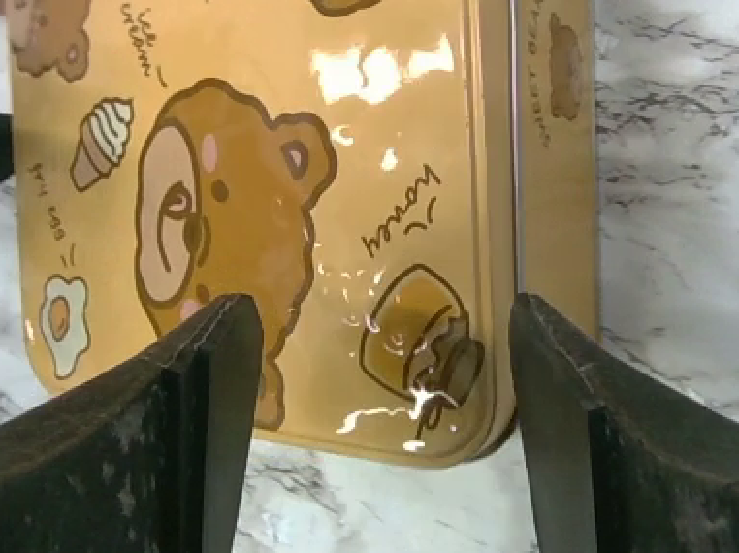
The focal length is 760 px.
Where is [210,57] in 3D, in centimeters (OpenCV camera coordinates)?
(-4.1, -5.7, 19.7)

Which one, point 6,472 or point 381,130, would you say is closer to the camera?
point 6,472

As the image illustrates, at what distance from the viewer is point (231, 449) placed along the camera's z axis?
13.2 centimetres

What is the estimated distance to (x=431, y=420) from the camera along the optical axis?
6.76 inches

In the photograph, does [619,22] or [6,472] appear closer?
[6,472]

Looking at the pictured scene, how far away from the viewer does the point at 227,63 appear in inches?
7.61

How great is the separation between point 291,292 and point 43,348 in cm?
11.4

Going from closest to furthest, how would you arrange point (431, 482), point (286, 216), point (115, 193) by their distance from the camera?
point (286, 216) < point (115, 193) < point (431, 482)

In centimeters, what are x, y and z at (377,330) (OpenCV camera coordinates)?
(0.2, 1.2, 17.7)

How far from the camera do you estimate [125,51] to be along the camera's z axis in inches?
8.52

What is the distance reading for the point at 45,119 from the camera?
243mm

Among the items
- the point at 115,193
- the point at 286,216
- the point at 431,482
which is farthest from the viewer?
the point at 431,482

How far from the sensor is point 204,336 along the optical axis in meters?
0.12

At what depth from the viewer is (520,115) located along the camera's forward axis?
6.46 inches

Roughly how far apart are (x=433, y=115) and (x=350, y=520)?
0.538 feet

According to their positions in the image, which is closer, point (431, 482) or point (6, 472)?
point (6, 472)

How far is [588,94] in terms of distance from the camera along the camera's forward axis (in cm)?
19.9

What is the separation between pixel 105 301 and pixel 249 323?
0.355 ft

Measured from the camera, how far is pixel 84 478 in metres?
0.07

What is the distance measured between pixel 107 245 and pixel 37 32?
0.243 ft

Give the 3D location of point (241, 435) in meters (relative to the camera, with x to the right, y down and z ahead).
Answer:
(-0.022, 0.028, 0.138)

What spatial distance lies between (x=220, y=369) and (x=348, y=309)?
0.204ft
